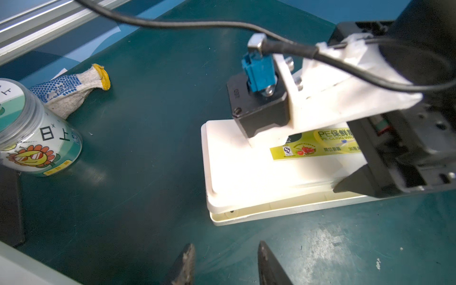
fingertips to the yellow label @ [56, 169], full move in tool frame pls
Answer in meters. Move 0.228 m to the left, 0.027 m down and 0.120 m forward.
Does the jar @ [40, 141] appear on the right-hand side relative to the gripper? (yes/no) no
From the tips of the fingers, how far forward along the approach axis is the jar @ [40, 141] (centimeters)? About 10.5 cm.
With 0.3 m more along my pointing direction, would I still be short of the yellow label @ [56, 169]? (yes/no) no
